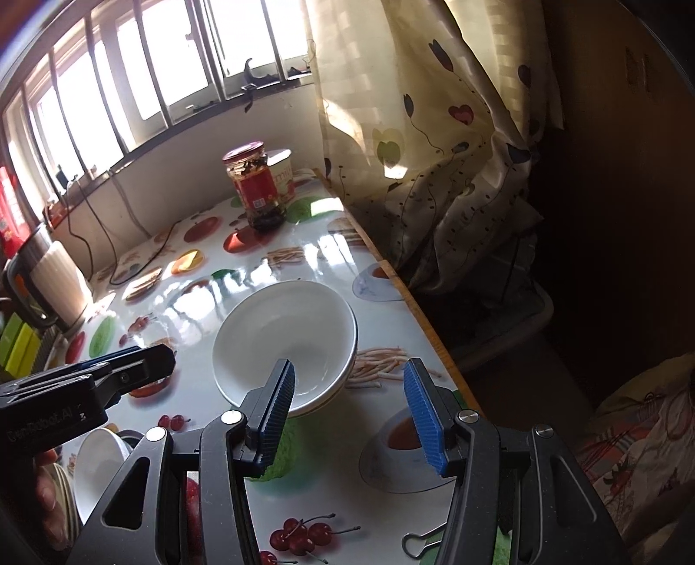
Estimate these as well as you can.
The z-distance from the camera to the surface at (144, 204) is 19.8 inches.
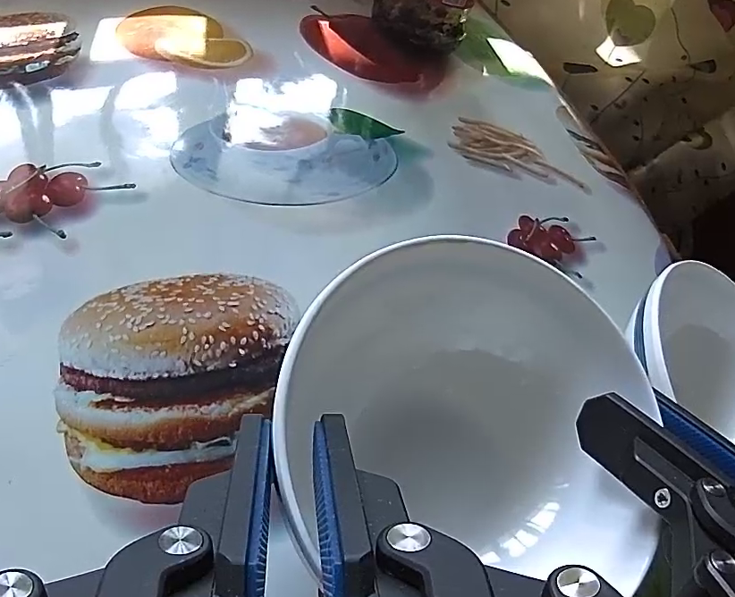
The z-distance from the camera to the surface at (178, 145) is 9.1 inches.
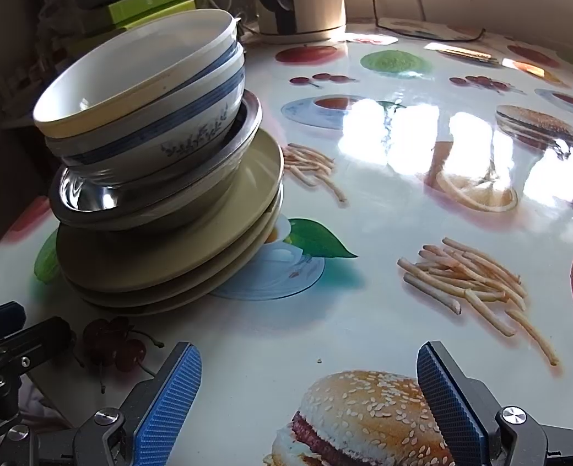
The z-distance from the camera to the surface at (146, 315) is 6.5 inches.
